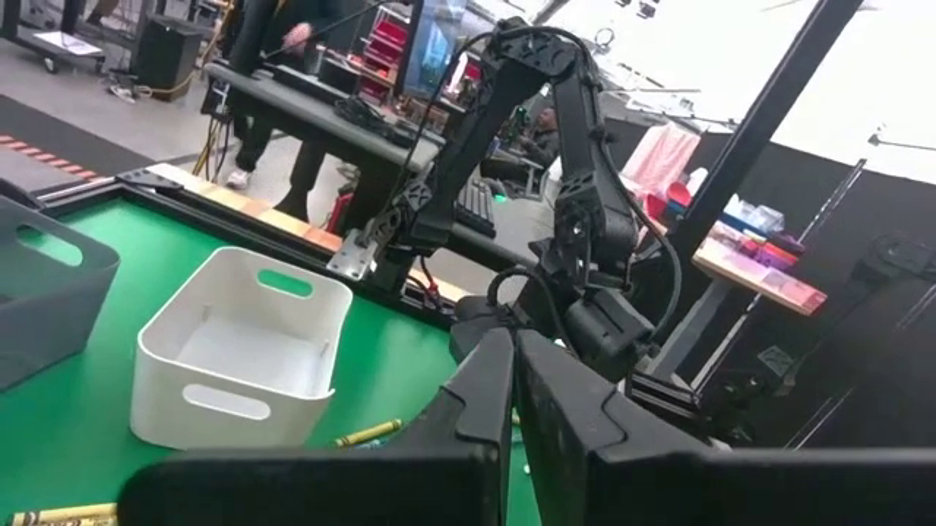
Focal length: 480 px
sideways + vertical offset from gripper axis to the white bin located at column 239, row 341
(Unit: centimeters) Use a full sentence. In the tool frame, pointing the fingers straight at the white bin located at column 239, row 341 calls for a shift of 24.5 centimeters left and 17.5 centimeters down.
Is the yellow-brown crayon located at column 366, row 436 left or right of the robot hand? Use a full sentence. To line up with the yellow-brown crayon located at column 366, row 436, the gripper must shift left.
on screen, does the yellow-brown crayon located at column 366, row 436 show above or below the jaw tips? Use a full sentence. In the photo, the yellow-brown crayon located at column 366, row 436 is below the jaw tips.
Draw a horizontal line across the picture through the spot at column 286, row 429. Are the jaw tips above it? Yes.
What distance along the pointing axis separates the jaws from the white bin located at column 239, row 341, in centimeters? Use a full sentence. The fingertips would draw even with the white bin located at column 239, row 341 after a forward move of 32.1 centimeters.
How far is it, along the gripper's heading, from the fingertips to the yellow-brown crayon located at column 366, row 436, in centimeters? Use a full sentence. Only counting the approach direction, the yellow-brown crayon located at column 366, row 436 is forward of the fingertip plane by 25.9 centimeters.
